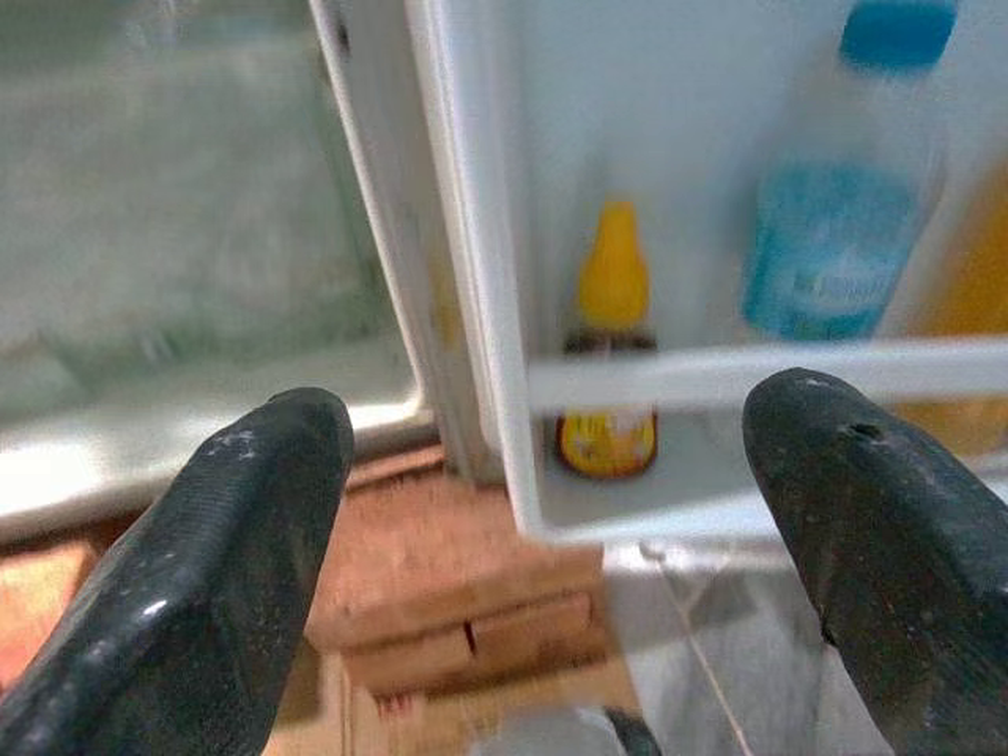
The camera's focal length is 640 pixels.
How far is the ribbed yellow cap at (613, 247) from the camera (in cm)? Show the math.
Physical size ≈ 5.1 cm
Edge pixels: (613, 202), (613, 328)
Size in pixels = 328 - 202 = 126 px
Distance = focal length · physical size / size in pixels = 640 · 5.1 / 126 = 25.9 cm
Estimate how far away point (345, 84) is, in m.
0.241
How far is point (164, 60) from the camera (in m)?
0.338
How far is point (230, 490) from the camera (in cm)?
6.4
